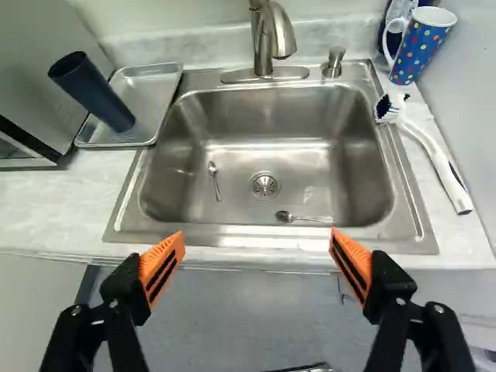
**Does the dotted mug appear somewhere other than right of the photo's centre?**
no

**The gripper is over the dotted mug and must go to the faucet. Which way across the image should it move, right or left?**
left

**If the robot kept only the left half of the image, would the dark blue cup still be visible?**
yes

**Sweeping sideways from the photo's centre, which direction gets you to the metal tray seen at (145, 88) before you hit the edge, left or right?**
left

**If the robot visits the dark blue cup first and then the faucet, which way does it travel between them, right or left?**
right

